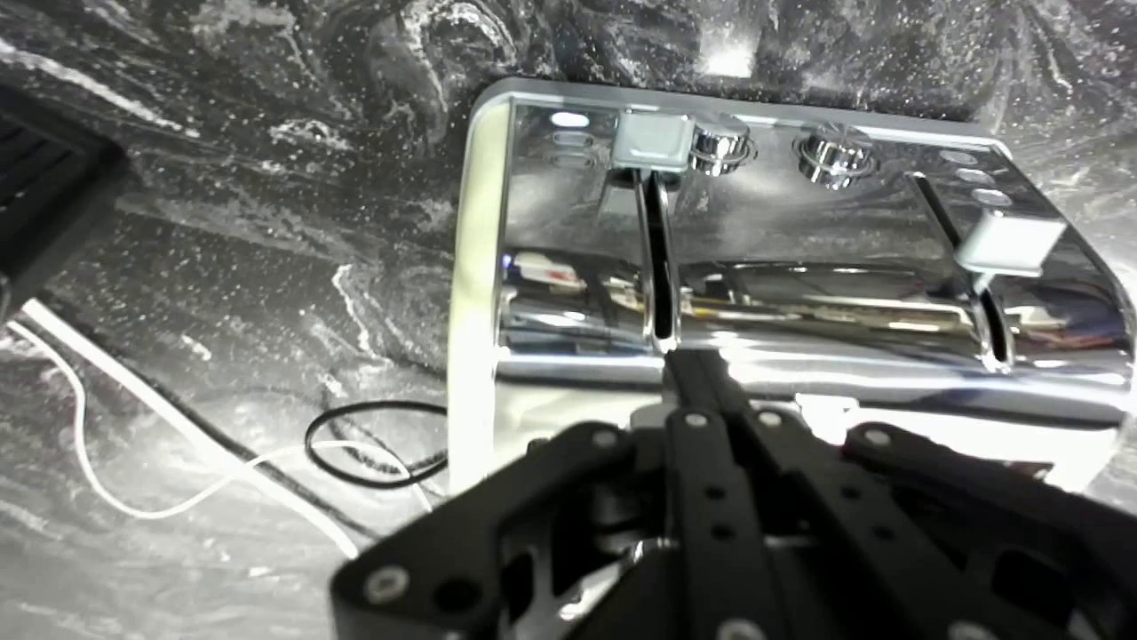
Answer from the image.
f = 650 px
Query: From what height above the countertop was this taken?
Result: 31.9 cm
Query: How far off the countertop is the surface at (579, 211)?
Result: 11.0 cm
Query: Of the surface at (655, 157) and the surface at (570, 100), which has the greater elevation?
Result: the surface at (655, 157)
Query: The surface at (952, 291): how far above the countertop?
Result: 13.1 cm
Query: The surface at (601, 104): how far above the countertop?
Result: 2.8 cm
